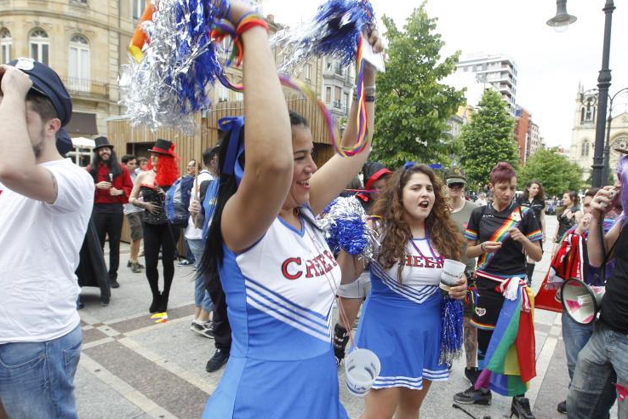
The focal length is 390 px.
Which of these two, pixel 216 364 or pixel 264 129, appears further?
pixel 216 364

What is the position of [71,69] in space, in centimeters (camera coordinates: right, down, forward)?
(-1309, -758, 2164)

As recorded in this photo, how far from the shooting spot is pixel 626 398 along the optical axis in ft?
6.46

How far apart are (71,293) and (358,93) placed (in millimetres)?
1550

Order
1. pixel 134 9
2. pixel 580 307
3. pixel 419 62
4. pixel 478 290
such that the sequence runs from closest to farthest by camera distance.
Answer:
pixel 580 307
pixel 478 290
pixel 419 62
pixel 134 9

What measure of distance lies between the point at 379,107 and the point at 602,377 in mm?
13664

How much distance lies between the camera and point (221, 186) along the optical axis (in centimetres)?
125

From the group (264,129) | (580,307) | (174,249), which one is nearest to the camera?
(264,129)

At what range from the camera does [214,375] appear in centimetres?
351

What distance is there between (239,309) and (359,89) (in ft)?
2.92

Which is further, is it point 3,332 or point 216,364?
point 216,364

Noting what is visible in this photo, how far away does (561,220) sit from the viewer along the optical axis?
706cm

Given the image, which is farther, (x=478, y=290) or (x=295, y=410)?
(x=478, y=290)

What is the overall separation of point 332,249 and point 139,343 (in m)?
2.95

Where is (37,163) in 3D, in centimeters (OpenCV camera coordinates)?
(-115, -19, 168)

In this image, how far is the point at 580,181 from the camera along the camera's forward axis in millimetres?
57288

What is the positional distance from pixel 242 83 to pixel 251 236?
16.5 inches

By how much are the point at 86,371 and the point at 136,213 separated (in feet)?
14.5

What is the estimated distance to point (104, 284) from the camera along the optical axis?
486 cm

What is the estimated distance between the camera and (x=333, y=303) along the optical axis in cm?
146

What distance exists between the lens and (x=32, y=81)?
1.55 meters

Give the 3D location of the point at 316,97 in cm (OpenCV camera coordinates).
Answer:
(1, -42, 148)

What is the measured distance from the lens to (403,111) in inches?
551
